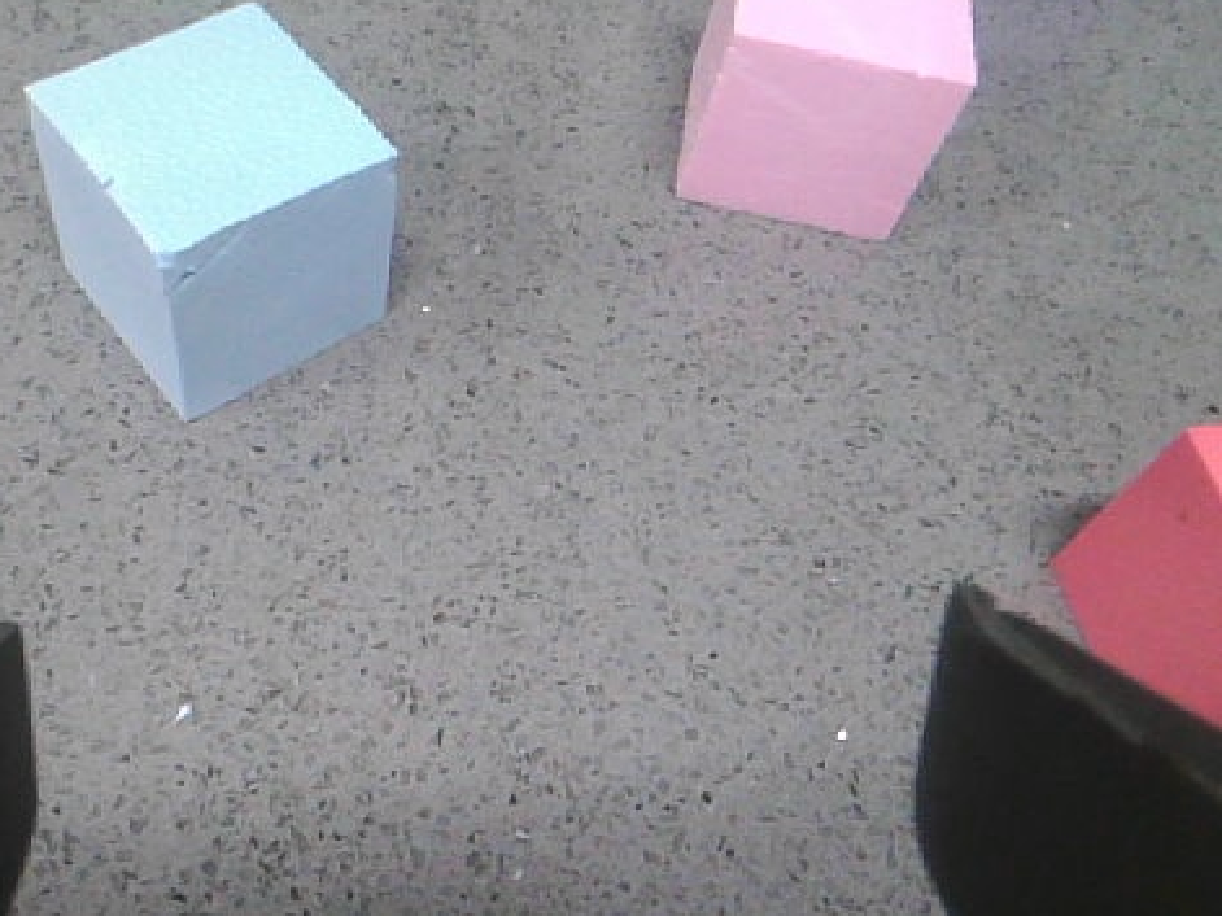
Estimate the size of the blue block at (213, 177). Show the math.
True size ≈ 8.1 cm
Edges: (142, 46), (310, 353)
Size in pixels = √((310 − 142)² + (353 − 46)²) = 350 px
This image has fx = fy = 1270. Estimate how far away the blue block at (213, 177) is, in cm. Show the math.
Distance = focal length × true size / size in pixels = 1270 × 8.1 / 350 = 29.4 cm
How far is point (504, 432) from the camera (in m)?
0.316
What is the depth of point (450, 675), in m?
0.277
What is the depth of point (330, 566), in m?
0.289
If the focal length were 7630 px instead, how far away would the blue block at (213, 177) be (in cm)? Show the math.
Distance = focal length × true size / size in pixels = 7630 × 8.1 / 350 = 176.6 cm
